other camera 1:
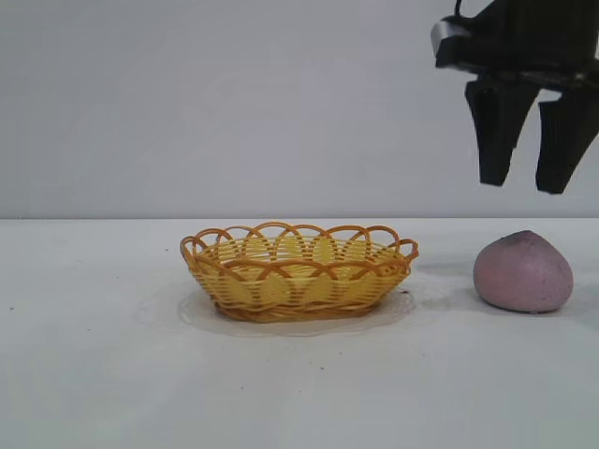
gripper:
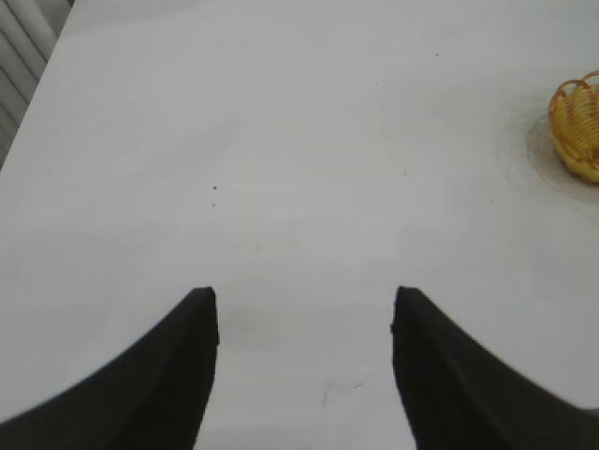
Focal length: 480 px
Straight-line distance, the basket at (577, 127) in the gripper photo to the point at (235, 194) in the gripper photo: 30.1 centimetres.
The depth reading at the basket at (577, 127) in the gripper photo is 41.8 centimetres.
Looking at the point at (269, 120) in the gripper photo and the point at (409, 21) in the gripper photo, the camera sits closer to the point at (269, 120) in the gripper photo.
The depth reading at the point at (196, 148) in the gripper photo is 45.8 centimetres.
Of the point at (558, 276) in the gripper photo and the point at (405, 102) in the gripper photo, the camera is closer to the point at (558, 276) in the gripper photo.
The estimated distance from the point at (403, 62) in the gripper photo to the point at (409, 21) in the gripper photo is 7.6 centimetres.
